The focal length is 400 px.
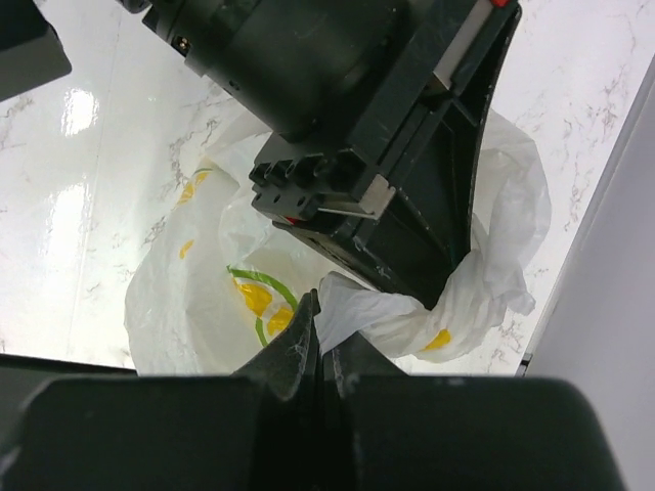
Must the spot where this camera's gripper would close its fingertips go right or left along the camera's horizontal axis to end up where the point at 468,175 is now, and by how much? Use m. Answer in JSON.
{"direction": "right", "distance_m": 0.054}

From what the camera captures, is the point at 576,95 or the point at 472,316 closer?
the point at 472,316

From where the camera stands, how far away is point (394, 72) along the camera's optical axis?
10.2 cm

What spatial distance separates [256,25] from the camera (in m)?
0.103

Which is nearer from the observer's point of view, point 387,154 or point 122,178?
point 387,154

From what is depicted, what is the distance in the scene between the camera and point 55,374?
376 millimetres

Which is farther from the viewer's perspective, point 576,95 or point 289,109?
point 576,95

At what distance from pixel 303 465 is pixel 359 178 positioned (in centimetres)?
6.5

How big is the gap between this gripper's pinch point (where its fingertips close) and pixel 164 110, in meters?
0.271

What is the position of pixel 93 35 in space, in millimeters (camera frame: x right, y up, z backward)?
(-183, 167, -313)

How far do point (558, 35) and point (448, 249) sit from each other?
38.1 centimetres

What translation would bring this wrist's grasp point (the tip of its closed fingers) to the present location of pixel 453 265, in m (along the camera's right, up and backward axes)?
(0.052, 0.013, -0.008)

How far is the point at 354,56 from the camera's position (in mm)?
108

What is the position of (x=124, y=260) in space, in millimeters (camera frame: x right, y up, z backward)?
(-185, -13, -365)

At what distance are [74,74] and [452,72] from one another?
12.74 inches

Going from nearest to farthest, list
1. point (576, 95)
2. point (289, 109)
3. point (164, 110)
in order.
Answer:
point (289, 109) → point (164, 110) → point (576, 95)

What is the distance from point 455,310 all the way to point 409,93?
0.279ft

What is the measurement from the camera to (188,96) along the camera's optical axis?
340mm

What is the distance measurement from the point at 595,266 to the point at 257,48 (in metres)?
0.528

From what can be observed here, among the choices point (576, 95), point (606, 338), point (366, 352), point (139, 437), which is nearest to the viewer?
point (139, 437)

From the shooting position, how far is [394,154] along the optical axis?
11.1cm

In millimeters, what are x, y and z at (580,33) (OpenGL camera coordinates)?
(263, 220, -409)

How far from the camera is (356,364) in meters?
0.083

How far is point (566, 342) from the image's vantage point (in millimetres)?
511

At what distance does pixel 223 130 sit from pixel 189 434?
35.2 centimetres

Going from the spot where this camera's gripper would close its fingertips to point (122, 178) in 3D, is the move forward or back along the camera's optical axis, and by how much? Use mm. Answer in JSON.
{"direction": "forward", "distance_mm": 197}

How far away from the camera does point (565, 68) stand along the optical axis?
16.34 inches
